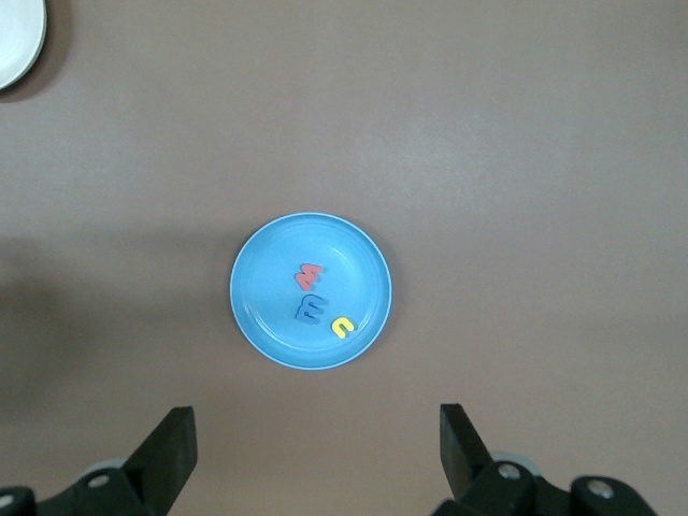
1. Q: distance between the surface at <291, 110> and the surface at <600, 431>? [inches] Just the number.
23.1
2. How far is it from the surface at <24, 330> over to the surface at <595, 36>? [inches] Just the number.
31.8
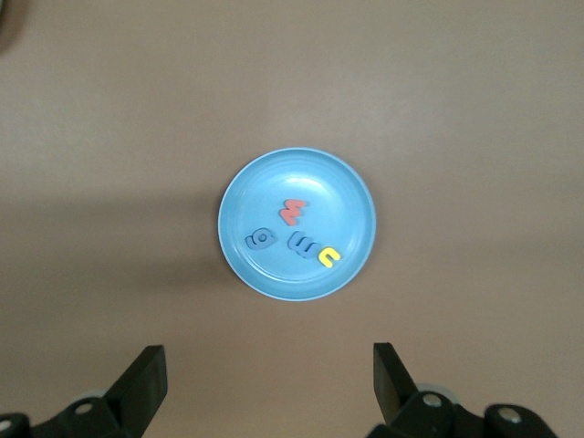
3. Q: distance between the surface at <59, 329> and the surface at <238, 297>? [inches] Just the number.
10.0
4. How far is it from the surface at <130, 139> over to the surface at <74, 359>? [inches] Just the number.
12.7
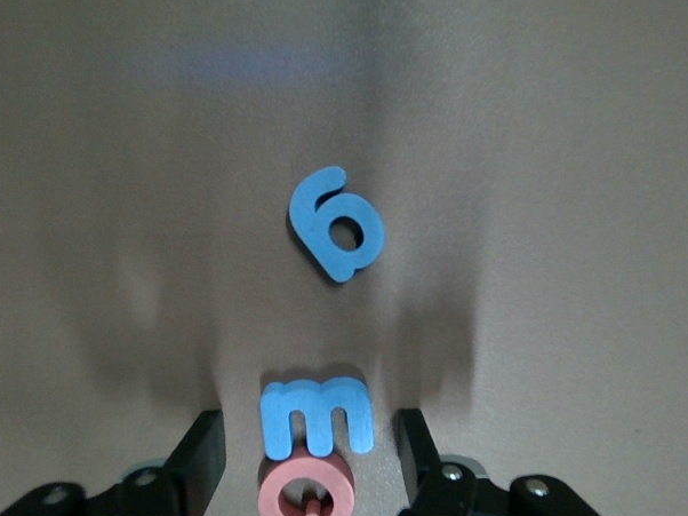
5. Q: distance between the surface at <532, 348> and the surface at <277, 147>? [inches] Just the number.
4.3
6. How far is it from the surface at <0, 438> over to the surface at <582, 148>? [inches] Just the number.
8.7
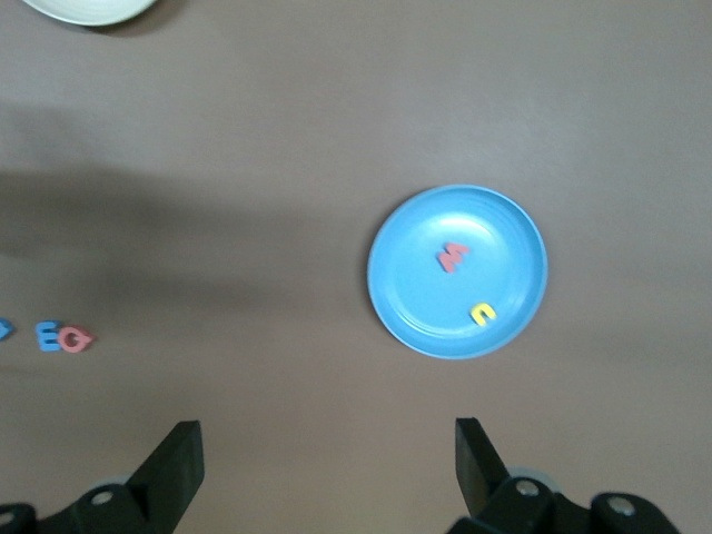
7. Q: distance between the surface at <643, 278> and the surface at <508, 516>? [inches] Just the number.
20.1
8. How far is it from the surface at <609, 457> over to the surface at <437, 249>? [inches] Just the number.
14.2
